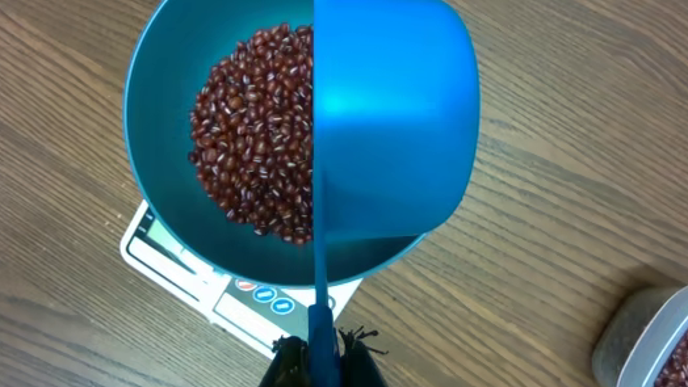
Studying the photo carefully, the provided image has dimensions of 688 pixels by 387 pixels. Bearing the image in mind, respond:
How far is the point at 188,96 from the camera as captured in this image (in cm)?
24.2

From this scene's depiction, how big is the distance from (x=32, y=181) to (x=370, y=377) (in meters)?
0.33

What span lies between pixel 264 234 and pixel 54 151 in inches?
7.23

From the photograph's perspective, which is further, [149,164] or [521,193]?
[521,193]

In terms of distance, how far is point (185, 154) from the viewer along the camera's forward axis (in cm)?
24.0

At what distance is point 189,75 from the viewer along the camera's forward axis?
0.782 ft

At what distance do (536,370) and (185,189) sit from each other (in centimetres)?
26.4

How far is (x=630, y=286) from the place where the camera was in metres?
0.30

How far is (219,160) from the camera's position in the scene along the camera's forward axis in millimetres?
239

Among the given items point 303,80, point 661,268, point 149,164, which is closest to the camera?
point 149,164

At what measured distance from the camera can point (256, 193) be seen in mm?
242

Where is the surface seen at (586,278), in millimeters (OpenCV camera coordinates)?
(169, 60, 297)

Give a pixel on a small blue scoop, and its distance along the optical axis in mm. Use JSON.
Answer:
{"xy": [394, 116], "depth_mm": 106}

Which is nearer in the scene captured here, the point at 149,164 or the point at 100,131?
the point at 149,164

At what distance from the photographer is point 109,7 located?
0.30 m

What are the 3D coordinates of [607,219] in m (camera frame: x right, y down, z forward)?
(0.183, 0.018, 0.297)

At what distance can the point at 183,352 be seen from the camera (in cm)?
30.2

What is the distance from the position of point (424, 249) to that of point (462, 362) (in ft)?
0.28

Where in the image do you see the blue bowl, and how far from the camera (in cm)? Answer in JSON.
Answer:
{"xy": [163, 89], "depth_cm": 22.3}
